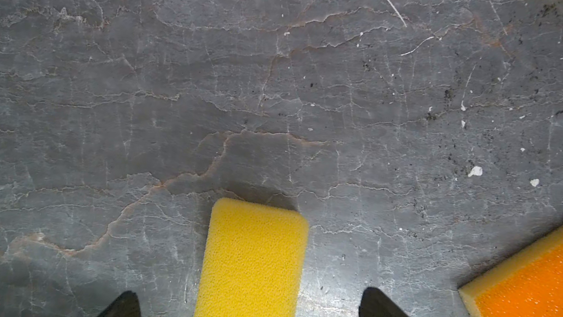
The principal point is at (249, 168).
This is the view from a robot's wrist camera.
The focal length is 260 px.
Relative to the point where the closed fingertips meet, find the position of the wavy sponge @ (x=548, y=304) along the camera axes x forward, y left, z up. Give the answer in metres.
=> (0.101, -0.221, -0.050)
